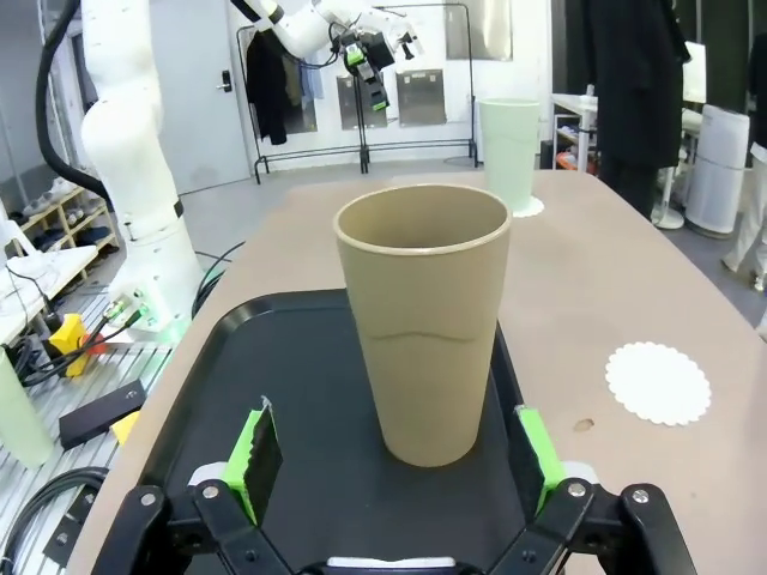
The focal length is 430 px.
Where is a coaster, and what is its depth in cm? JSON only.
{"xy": [659, 383], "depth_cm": 30.0}
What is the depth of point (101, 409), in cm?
49.9
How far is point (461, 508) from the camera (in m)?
0.233
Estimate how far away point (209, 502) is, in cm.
8.5
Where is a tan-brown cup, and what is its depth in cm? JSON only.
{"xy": [416, 260], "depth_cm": 17.4}
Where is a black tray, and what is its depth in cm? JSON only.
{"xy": [348, 500], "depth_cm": 24.6}
